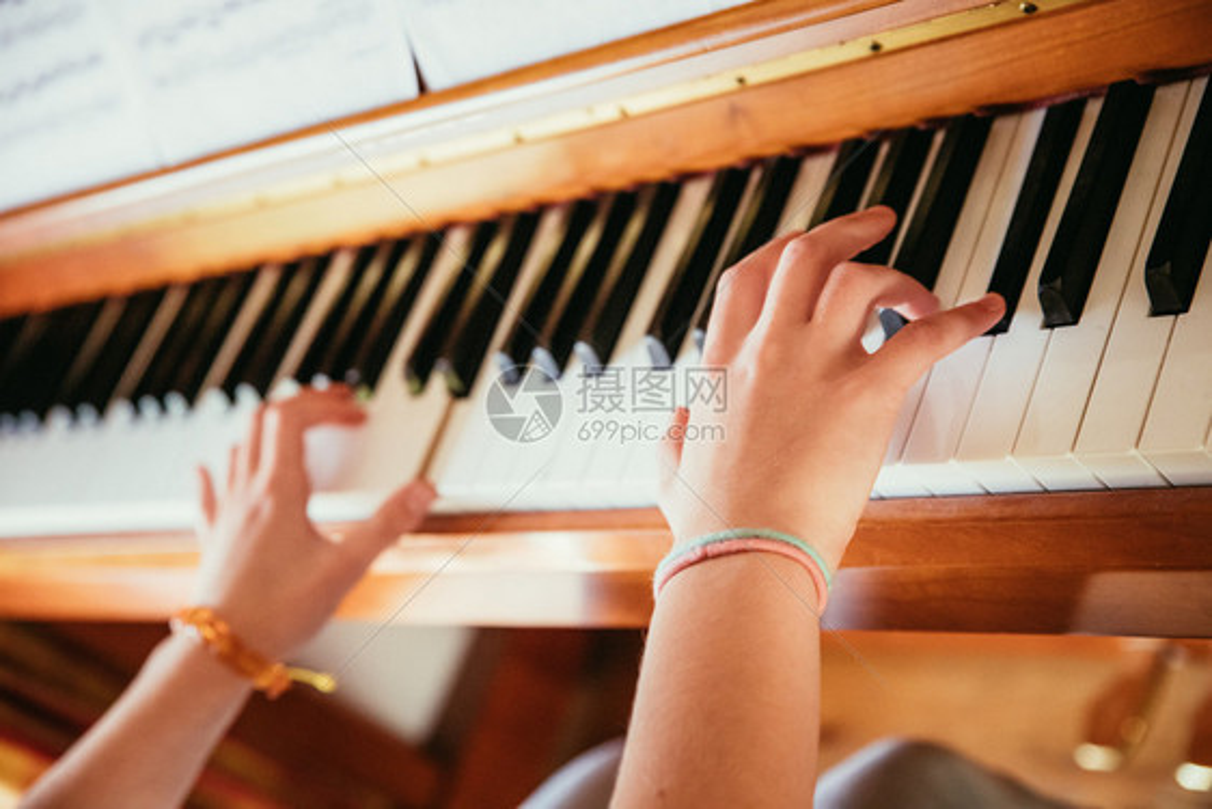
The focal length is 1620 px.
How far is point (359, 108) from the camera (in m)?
0.712
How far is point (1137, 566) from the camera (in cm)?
52.2
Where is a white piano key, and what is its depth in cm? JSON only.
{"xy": [1131, 354], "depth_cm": 53.0}
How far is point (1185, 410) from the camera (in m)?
0.510
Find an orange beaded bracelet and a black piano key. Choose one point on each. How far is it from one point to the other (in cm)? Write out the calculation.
Orange beaded bracelet: at (242, 654), depth ≈ 66.4 cm
Black piano key: at (1092, 203), depth ≈ 56.7 cm
Difference across the image ≈ 36.3 cm
Depth difference = 66.4 - 56.7 = 9.7 cm
Total distance = √(difference across the image² + depth difference²) = √(36.3² + 9.7²) = 37.6 cm
